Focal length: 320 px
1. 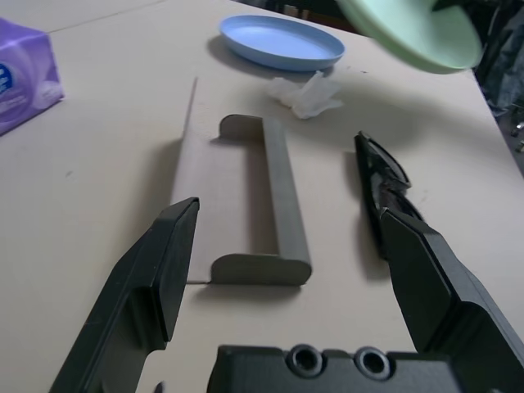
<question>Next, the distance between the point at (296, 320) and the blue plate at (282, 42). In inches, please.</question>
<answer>18.3</answer>
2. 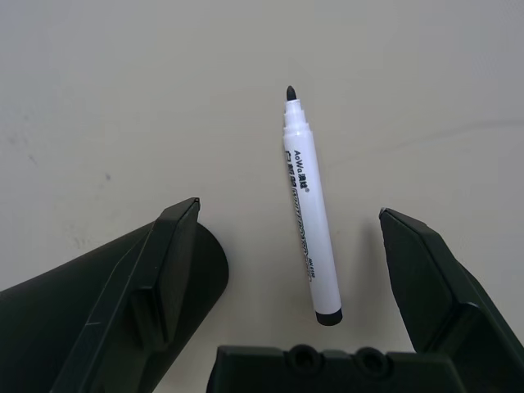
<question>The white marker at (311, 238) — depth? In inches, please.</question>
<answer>6.2</answer>
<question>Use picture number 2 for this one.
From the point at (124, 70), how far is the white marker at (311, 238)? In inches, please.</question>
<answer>5.5</answer>
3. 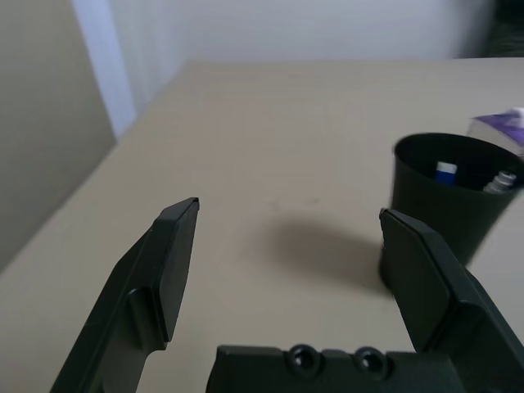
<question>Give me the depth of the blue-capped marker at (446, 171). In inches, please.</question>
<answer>9.2</answer>
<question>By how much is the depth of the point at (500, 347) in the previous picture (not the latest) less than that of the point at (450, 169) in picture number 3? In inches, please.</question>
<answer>6.5</answer>
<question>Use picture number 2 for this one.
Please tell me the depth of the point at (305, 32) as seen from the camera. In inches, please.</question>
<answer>5.6</answer>
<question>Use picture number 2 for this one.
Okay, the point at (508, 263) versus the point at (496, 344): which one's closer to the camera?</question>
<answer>point at (496, 344)</answer>
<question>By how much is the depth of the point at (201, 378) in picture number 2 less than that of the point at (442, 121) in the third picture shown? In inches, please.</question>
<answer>13.1</answer>
